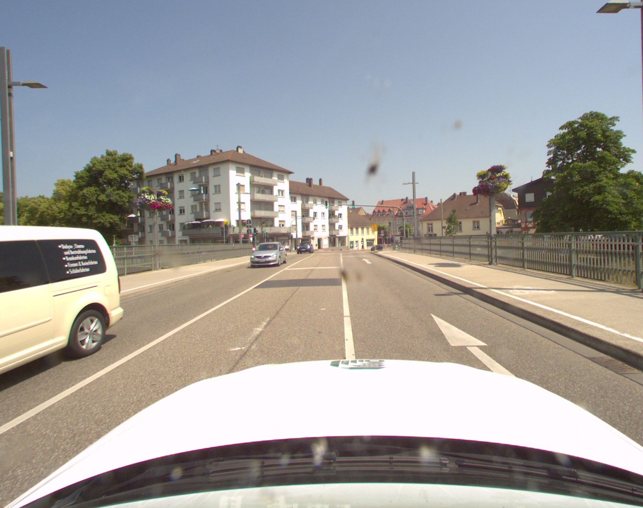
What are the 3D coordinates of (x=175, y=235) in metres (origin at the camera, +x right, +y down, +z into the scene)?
(-25.74, -3.35, 62.28)

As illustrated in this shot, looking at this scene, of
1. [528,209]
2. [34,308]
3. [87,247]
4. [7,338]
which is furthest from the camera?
[528,209]

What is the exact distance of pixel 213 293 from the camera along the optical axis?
10.4 metres

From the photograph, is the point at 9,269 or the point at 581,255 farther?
the point at 581,255

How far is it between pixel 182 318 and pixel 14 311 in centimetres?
319

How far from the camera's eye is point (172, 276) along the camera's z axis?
15.1m

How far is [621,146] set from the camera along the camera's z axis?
26.5 metres

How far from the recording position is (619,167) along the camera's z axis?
2676 centimetres

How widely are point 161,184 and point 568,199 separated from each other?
61587mm

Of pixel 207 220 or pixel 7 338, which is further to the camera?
pixel 207 220

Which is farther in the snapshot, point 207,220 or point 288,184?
point 288,184

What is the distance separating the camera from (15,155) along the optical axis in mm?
10445

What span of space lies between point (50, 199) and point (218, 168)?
2853 cm

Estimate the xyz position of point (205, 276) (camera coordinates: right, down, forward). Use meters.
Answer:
(-5.17, 0.99, 15.81)

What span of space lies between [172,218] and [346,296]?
2366 inches

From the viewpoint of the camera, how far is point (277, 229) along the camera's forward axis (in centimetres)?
6004

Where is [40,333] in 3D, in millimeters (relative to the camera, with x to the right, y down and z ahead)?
(-3218, 897, 4256)

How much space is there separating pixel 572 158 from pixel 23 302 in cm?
4078

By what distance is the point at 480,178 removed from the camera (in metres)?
14.5

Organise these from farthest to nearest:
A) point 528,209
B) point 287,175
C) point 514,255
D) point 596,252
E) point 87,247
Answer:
point 287,175 → point 528,209 → point 514,255 → point 596,252 → point 87,247

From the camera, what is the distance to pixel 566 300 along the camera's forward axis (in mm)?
6298

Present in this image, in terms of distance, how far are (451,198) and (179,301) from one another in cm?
7182

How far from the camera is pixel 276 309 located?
286 inches
